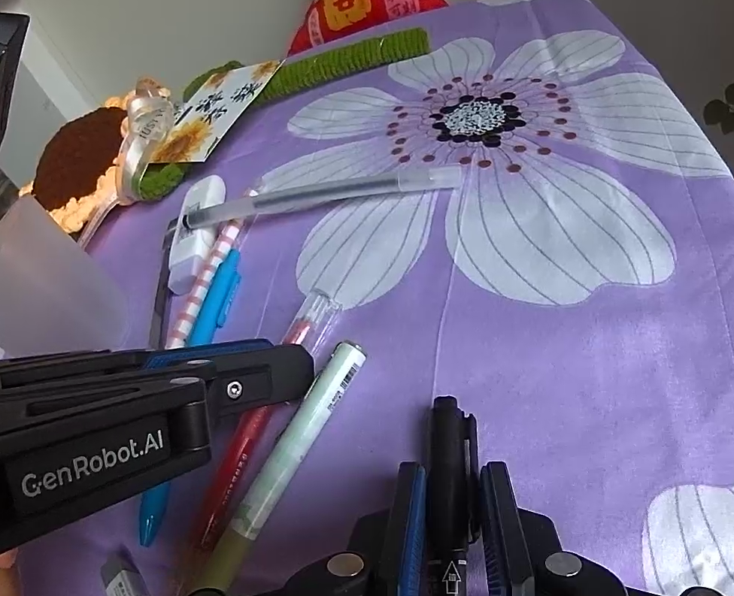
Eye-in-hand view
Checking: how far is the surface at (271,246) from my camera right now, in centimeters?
22.7 cm.

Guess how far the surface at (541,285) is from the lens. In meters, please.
0.151 m.

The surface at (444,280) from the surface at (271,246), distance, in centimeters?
9.7 cm.

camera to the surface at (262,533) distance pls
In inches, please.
5.4 in.

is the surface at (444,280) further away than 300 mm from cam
No.

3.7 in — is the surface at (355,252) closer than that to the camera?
No.

